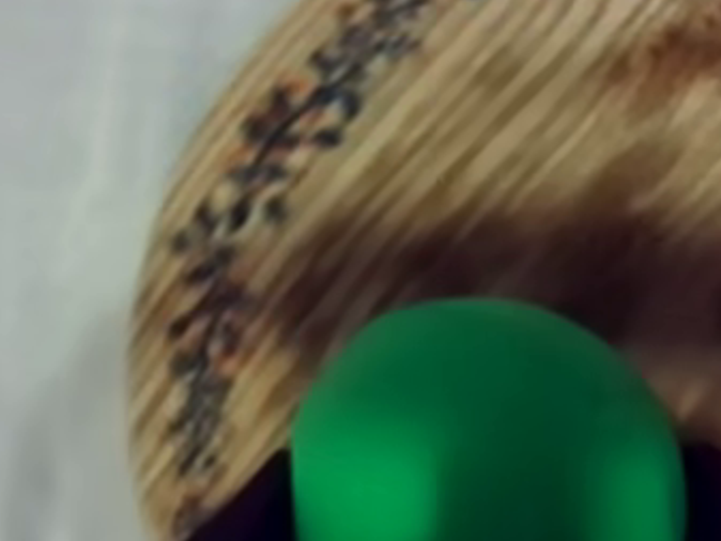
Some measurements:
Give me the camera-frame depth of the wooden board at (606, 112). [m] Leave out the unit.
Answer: 0.192
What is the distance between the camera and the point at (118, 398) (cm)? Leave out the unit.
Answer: 25.3
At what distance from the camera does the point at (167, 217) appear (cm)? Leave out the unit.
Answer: 22.8
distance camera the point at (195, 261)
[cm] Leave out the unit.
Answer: 22.7
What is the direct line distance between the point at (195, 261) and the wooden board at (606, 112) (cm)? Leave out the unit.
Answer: 11.6
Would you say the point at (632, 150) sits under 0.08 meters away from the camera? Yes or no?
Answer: No
